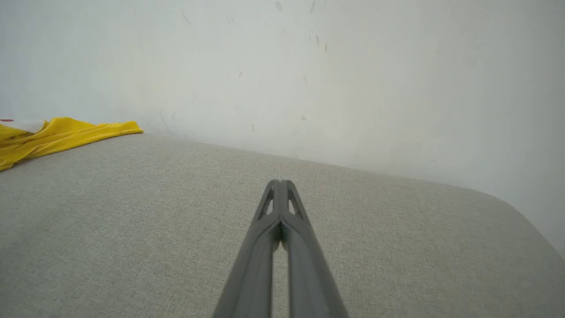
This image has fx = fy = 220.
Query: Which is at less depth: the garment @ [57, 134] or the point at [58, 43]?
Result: That's the garment @ [57, 134].
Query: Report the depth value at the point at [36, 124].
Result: 39.1 cm.
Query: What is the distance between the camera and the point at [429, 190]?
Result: 37.5 cm from the camera.
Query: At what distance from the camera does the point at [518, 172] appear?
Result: It's 44.6 cm away.
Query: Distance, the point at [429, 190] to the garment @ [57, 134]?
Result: Just about 70.5 cm.
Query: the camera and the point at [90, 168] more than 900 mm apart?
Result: No.
